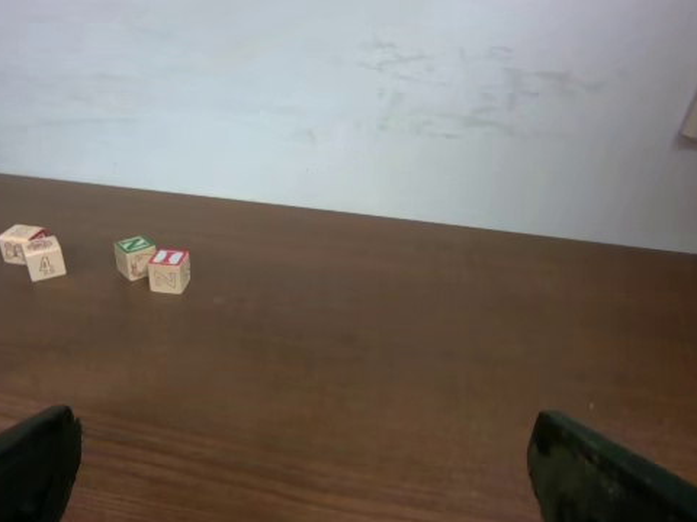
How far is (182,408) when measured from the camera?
12.25 inches

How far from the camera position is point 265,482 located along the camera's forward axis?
27.3 centimetres

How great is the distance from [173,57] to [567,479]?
23.46 inches

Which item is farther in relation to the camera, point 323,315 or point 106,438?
point 323,315

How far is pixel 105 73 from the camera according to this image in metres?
0.557

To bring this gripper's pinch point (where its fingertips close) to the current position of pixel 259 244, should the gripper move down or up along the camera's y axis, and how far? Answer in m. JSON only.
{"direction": "up", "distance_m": 0.054}

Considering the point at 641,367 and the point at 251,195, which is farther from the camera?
the point at 251,195

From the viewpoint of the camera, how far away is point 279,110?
1.880 feet

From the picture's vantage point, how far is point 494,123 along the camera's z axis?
571mm

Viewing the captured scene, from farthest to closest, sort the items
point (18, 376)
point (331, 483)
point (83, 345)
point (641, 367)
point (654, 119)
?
point (654, 119) → point (641, 367) → point (83, 345) → point (18, 376) → point (331, 483)

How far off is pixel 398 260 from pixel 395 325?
0.409ft

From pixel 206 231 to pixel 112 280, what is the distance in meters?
0.137

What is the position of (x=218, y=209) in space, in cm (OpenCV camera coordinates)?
(-17.1, -6.7, 60.3)

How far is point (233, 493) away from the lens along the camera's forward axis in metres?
0.263

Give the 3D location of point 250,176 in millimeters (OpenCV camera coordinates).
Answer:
(-131, -113, 616)

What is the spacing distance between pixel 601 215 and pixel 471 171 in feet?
0.569

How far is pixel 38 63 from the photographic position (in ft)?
1.817

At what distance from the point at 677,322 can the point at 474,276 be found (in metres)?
0.192

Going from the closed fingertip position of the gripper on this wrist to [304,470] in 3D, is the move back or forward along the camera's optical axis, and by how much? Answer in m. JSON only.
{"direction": "forward", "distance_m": 0.189}

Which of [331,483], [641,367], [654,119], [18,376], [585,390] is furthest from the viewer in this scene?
[654,119]

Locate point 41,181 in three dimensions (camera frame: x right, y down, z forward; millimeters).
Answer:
(-435, -113, 625)

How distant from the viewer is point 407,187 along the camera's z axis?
614 mm

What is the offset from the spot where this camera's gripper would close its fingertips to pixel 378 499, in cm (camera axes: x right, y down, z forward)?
(2.6, 10.3, 17.9)

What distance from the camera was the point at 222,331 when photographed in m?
0.388

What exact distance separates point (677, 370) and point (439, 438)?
0.236 metres

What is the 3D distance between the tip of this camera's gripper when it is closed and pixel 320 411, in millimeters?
241
